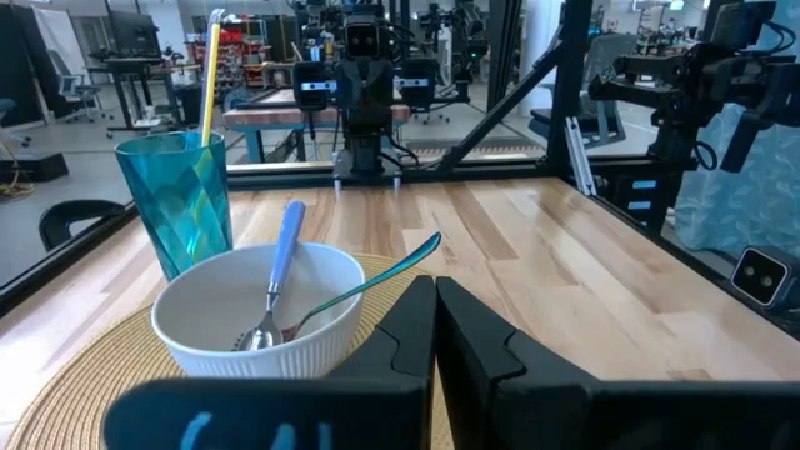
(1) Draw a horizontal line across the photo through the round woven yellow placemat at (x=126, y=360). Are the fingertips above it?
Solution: yep
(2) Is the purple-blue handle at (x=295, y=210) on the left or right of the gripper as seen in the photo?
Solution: left
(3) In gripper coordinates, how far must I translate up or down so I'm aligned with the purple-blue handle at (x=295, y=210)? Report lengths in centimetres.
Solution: down 5.7
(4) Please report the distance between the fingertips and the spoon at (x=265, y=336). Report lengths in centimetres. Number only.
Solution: 25.8
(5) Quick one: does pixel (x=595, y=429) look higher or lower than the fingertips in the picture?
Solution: lower
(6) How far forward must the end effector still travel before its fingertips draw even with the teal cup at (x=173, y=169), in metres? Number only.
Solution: 0.248
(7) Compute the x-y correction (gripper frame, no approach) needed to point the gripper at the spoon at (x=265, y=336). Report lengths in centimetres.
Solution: left 12.2, down 13.7
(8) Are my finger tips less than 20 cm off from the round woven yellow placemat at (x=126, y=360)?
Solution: nope
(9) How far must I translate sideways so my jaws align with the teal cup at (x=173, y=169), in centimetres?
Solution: left 21.0
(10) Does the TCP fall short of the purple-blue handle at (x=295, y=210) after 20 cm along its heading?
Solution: yep
